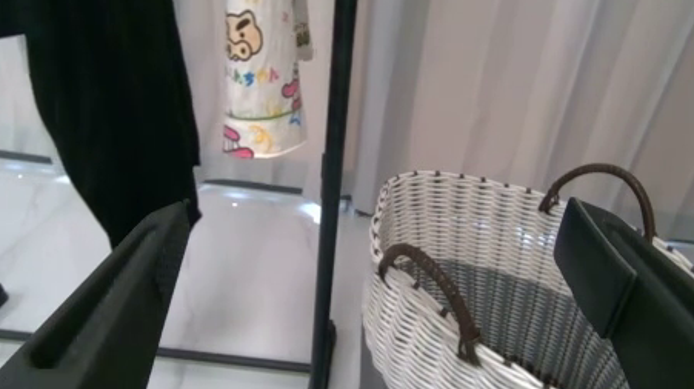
distance camera the spot at pixel (x=86, y=234)
Reply in plain English. Somewhere near 1.26 m.
The spot at pixel (x=679, y=19) is less than 0.6 m from camera, true? Answer yes or no. No.
Checking: how far is the spot at pixel (x=647, y=86) from my camera right now? Reply in plain English. About 1.26 m from the camera.
